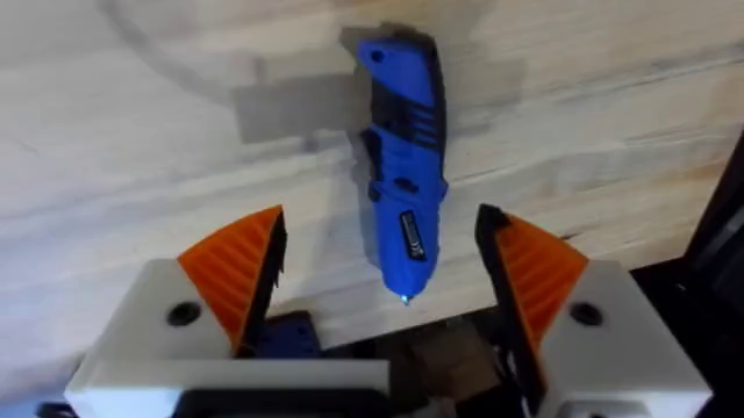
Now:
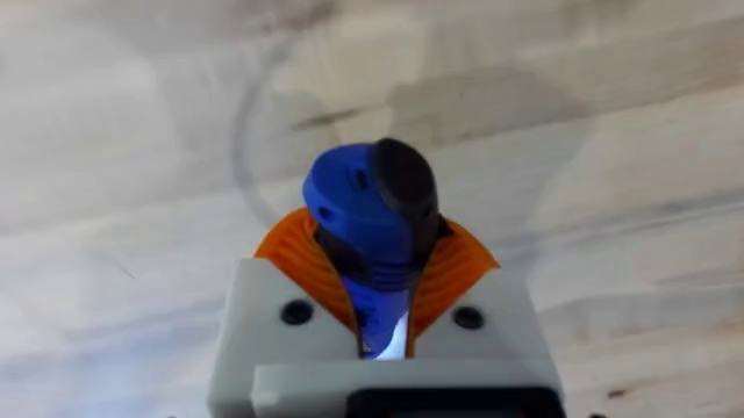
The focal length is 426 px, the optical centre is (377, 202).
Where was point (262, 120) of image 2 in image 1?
out of view
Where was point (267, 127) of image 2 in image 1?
out of view
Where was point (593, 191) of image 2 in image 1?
[595, 44]
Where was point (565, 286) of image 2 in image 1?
[544, 146]
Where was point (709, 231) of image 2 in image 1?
[688, 89]
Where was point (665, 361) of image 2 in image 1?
[612, 209]
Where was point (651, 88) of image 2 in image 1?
out of view
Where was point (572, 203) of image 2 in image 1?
[571, 59]
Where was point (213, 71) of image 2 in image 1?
out of view
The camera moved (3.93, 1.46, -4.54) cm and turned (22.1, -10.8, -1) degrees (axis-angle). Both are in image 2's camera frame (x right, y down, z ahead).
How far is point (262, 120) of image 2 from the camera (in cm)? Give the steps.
In image 1: out of view, so can't triangulate
Depth by eye ≈ 28.9 cm
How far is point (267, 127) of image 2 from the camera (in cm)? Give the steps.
In image 1: out of view, so can't triangulate
Depth by eye ≈ 29.1 cm
